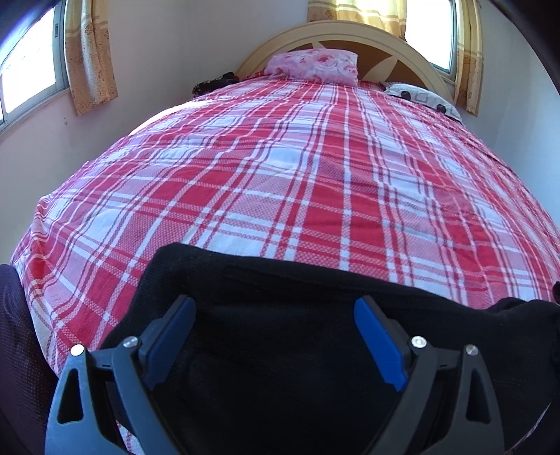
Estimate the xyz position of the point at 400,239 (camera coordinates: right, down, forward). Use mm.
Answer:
(118, 1, 172)

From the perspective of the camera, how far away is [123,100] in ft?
3.009

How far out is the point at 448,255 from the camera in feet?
0.520

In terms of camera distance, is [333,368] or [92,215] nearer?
[333,368]

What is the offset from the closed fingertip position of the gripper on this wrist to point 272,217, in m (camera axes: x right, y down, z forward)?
(0.000, -0.054, 0.055)

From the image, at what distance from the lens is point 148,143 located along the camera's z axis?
1.089 feet

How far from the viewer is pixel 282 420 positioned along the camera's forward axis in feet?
0.271

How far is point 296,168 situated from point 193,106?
0.500 metres

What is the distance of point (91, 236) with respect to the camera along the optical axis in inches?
6.86

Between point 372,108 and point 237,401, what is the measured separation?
2.678ft

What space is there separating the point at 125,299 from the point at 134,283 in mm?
16

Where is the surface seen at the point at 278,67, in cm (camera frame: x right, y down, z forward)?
(3.2, -100.2, 95.9)

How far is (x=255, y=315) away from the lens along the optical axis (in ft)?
0.372

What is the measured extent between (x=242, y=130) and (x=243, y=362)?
360 mm

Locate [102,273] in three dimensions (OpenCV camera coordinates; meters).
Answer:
(-0.155, 0.032, 0.148)

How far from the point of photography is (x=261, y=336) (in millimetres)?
107

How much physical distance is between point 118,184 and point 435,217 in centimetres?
40.7

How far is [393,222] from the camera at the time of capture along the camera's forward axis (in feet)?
0.612

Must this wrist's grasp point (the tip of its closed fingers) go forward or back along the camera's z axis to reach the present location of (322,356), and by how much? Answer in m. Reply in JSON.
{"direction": "back", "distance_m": 0.027}

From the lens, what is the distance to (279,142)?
0.301 m

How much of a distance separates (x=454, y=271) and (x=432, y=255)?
0.029 metres

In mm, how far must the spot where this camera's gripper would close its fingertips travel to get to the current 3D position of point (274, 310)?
16

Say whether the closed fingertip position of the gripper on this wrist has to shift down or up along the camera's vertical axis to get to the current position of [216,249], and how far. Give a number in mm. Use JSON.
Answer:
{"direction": "up", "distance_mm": 26}

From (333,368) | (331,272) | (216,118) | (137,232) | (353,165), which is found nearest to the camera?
(333,368)

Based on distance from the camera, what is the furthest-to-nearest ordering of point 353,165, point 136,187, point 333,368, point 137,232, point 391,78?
point 391,78 → point 353,165 → point 136,187 → point 137,232 → point 333,368

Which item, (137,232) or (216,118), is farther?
(216,118)

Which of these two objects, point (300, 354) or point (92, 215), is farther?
point (92, 215)
